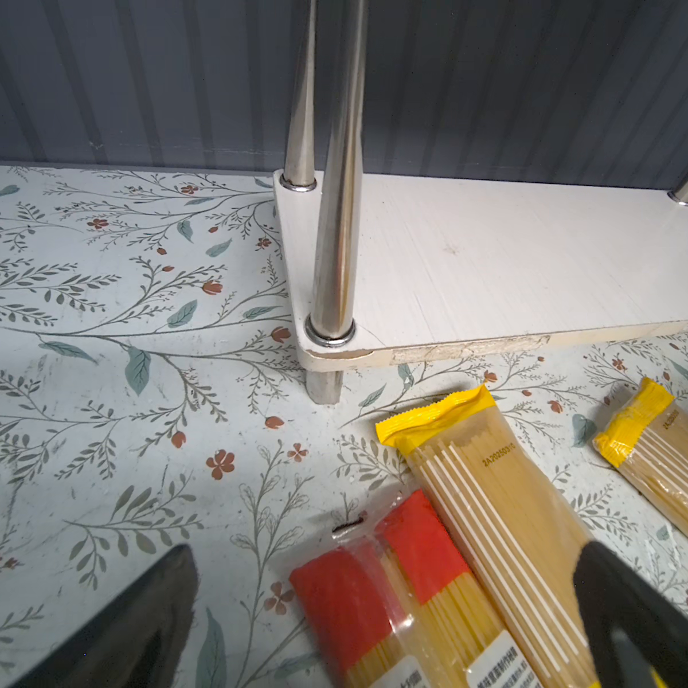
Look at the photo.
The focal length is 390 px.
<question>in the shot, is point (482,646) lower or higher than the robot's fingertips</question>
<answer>In the shot, point (482,646) appears lower than the robot's fingertips.</answer>
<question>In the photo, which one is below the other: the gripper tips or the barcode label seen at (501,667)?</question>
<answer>The barcode label seen at (501,667) appears below the gripper tips in the photo.</answer>
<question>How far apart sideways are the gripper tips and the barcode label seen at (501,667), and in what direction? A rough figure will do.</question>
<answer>Should be 5 cm to the right.</answer>
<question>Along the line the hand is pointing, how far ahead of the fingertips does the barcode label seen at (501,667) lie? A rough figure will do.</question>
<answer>3 cm from the fingertips.</answer>
